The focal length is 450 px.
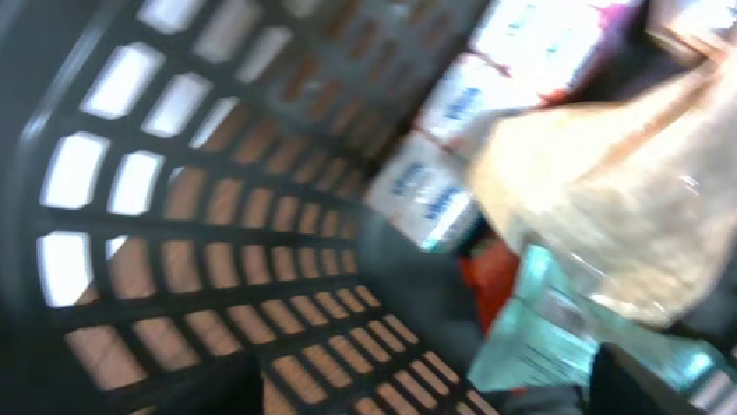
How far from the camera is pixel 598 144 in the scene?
0.203 meters

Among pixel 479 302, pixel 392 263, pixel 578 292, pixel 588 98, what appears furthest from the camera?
pixel 392 263

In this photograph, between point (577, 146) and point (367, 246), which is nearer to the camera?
point (577, 146)

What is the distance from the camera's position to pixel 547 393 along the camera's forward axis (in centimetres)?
24.9

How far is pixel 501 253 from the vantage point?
0.263 meters

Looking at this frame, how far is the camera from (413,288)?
0.299 m

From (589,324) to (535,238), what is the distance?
5.2 cm

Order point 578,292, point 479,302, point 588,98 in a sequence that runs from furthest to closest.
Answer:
point 479,302 > point 588,98 > point 578,292

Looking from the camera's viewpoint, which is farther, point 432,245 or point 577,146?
point 432,245

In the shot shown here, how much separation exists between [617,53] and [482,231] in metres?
0.125

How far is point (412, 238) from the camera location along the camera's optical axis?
11.00 inches

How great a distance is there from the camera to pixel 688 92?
191mm

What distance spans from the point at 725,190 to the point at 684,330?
7.5 centimetres

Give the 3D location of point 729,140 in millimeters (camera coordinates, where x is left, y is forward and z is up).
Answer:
(-159, 188, 30)

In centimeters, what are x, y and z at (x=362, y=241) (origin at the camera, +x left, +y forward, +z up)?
(0.4, 31.6, -2.3)

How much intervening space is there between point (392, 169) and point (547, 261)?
4.30 inches

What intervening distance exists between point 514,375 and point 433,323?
2.64 inches

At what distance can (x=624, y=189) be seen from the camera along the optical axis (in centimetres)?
19.5

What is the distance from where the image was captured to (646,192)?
193 millimetres

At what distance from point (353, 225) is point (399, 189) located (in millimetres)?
49

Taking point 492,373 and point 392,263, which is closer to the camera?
point 492,373

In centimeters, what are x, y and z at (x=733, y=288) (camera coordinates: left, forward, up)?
(-18.1, 21.0, -4.0)

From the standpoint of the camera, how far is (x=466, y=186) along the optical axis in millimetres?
262
